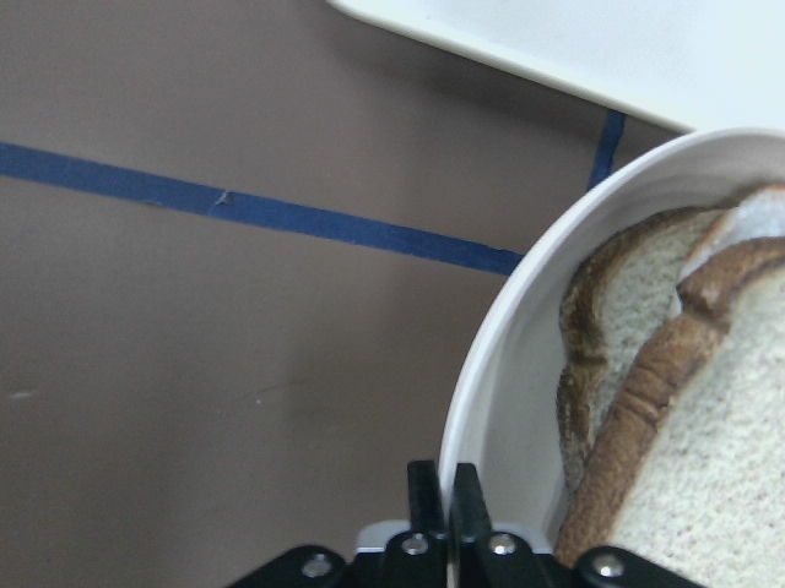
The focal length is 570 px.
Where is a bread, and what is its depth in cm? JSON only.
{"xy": [617, 299], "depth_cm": 15.8}
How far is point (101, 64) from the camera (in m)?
0.173
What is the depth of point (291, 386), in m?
0.208
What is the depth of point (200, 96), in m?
0.182
